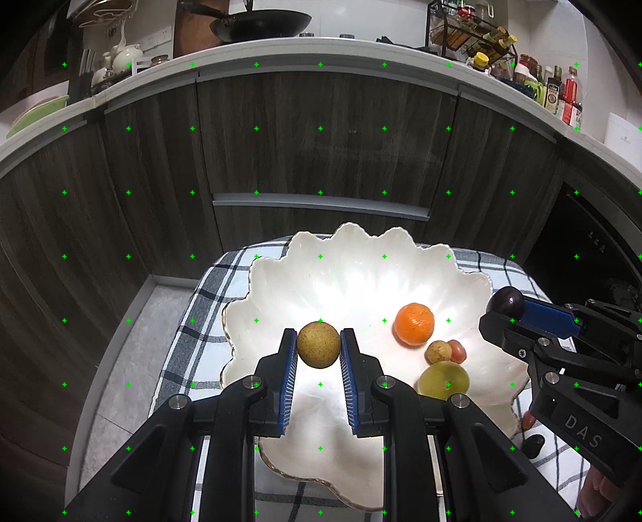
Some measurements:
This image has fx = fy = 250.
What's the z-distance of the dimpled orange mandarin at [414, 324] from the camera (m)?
0.226
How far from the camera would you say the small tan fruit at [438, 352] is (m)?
0.214
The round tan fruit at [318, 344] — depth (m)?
0.107
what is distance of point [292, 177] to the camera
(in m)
0.556
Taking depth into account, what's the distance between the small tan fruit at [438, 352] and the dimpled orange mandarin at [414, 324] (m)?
0.039
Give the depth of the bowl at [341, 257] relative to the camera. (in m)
0.287
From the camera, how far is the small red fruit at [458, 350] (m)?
0.221
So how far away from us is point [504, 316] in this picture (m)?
0.107
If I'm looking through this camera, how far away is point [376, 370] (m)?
0.086
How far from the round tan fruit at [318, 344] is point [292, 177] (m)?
0.523
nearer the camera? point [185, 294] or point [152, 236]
point [152, 236]
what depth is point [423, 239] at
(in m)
0.648
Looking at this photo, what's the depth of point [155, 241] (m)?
0.716
